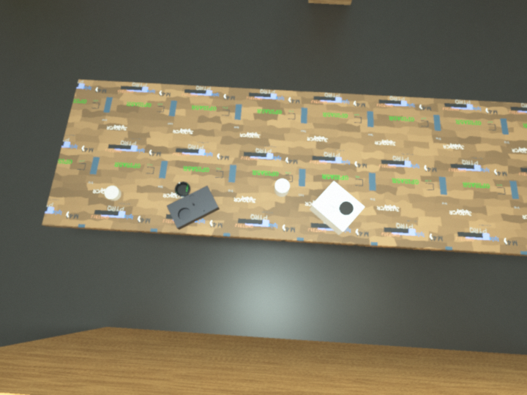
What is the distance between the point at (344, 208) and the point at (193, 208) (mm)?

457

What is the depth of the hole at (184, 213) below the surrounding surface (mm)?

17

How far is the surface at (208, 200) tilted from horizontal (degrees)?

0

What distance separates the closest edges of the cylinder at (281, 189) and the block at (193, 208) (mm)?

184

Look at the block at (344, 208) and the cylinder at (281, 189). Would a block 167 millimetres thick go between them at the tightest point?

no

